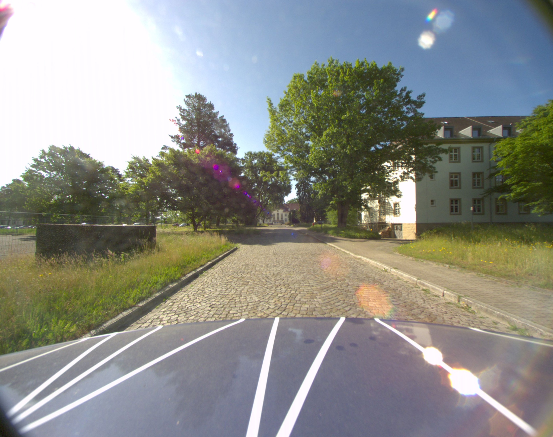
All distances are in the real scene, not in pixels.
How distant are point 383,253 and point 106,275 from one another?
10.9 metres

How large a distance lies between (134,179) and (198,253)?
2262 cm

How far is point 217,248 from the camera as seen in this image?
9.96 meters

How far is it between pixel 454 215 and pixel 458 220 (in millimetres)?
937

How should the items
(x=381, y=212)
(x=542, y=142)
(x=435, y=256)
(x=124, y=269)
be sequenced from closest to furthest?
(x=124, y=269) < (x=435, y=256) < (x=542, y=142) < (x=381, y=212)

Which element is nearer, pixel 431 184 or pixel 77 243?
pixel 77 243

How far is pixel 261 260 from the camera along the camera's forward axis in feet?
27.8

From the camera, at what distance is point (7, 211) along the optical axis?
245 feet

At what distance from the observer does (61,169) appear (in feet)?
81.4

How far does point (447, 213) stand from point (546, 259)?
81.1ft

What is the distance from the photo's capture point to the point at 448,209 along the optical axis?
25.8 metres

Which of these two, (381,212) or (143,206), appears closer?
(143,206)

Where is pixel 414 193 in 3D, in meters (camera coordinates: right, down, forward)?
(18.50, -3.67, 26.23)

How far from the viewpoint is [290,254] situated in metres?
9.55

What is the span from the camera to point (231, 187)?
72.0 ft

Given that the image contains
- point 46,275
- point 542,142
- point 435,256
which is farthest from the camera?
point 542,142

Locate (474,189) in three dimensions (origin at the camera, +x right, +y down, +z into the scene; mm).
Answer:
(26200, -4128, 25851)

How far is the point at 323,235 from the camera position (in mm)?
20958

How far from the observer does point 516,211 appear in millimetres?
25839

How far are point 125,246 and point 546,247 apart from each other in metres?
16.1

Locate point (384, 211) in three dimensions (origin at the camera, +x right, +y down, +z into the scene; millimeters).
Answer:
(18636, -1631, 33855)

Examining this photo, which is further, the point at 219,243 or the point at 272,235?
the point at 272,235

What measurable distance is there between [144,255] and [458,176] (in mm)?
35411
